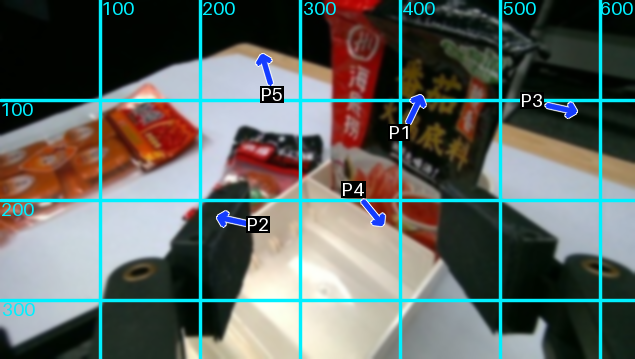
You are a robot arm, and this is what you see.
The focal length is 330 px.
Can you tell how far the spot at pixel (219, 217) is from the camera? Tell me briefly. I'd say 0.078m.
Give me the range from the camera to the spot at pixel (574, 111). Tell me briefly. Looks like 1.591m.
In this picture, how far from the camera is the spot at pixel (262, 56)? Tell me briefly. Depth: 0.679m.
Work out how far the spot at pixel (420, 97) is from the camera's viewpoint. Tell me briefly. I'd say 0.201m.
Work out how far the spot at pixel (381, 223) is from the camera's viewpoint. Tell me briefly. Maybe 0.242m.
